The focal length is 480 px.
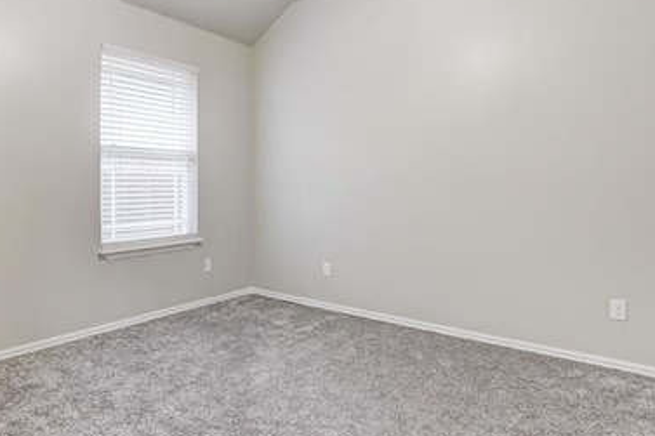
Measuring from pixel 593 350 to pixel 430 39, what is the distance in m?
2.22

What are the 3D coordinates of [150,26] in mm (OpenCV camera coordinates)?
(-1365, -1471, 3463)

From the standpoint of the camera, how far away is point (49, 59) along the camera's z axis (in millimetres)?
2840

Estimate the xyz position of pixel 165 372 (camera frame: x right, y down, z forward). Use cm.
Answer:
(-91, 85, 267)

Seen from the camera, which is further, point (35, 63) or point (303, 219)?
point (303, 219)

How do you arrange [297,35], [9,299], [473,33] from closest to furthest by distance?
[9,299]
[473,33]
[297,35]

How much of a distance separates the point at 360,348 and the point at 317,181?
4.82 ft

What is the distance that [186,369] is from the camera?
2729mm

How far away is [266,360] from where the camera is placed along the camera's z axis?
291 centimetres

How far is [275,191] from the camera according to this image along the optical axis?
435 cm

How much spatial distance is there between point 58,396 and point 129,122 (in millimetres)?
1963

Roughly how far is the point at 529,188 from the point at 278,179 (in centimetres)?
203

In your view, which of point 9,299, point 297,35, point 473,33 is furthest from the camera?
point 297,35

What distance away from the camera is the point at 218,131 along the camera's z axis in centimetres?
413

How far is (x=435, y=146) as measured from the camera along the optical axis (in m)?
3.51

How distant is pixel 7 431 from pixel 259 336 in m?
1.64

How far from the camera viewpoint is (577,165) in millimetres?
3037

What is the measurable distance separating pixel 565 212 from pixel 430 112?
1.08 m

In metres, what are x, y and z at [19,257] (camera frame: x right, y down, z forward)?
(-1.90, 0.25, 2.80)

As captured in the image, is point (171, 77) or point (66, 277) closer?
point (66, 277)

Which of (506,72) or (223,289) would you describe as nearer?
(506,72)

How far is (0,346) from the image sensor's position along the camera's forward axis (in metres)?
2.73

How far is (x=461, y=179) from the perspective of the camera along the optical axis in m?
3.43
